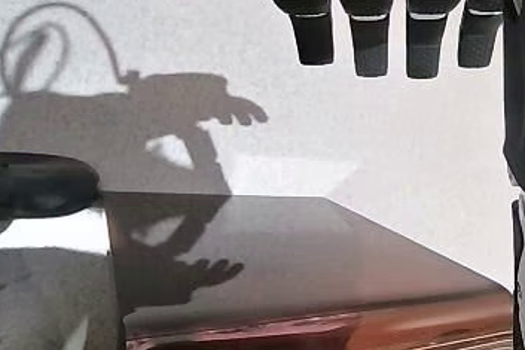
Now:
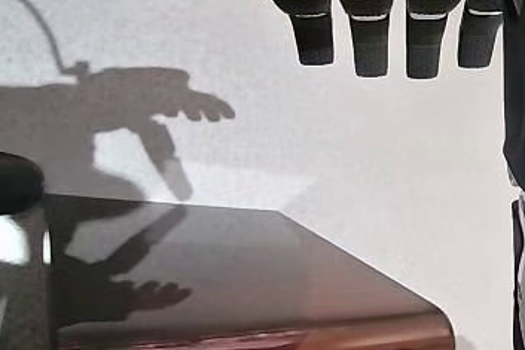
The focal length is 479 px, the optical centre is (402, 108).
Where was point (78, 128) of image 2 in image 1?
[130, 130]
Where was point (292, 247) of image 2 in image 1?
[342, 232]
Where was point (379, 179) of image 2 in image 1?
[424, 161]
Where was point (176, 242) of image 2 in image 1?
[228, 231]
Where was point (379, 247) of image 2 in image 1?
[429, 230]
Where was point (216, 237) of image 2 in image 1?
[266, 225]
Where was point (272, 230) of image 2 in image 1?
[321, 216]
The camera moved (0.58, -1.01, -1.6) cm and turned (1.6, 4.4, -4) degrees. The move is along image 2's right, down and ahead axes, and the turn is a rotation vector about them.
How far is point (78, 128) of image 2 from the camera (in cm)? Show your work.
In image 1: (130, 130)
Lens distortion: small
With the camera's turn undone = (130, 130) rotated by (-1.6, -4.4, 4) degrees = (77, 124)
Shift in y = 124 - 128 = -4 px, too small to triangulate
Depth ≈ 54.2 cm
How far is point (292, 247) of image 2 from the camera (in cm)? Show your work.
In image 1: (342, 232)
Lens distortion: small
With the camera's turn undone = (342, 232) rotated by (-1.6, -4.4, 4) degrees = (294, 242)
Shift in y = 242 - 247 = -5 px, too small to triangulate
Depth ≈ 48.5 cm
